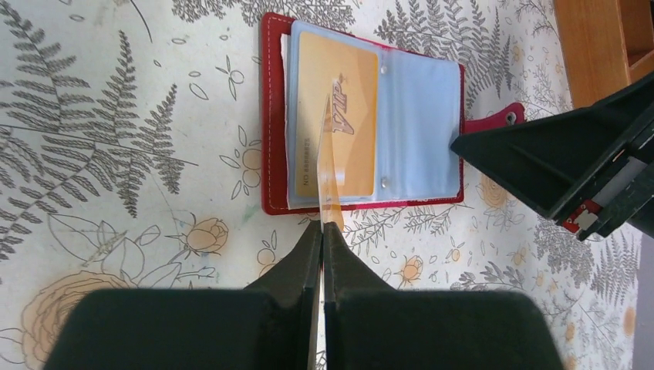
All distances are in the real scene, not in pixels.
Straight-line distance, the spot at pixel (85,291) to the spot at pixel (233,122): 96 millimetres.
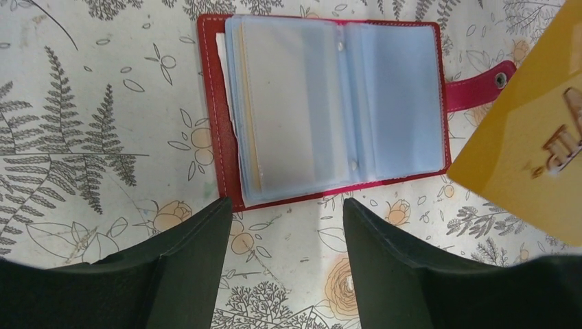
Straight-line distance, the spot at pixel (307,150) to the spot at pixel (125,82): 100 millimetres.
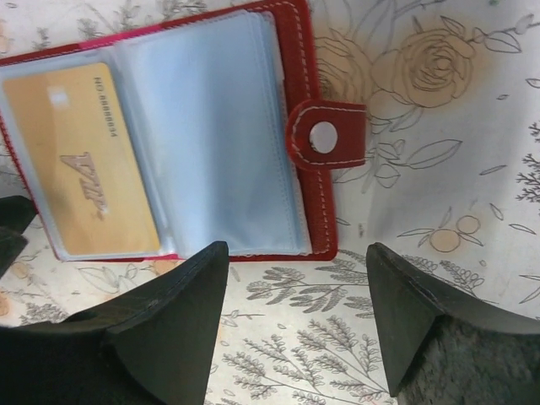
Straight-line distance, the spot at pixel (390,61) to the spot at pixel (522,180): 66 millimetres.
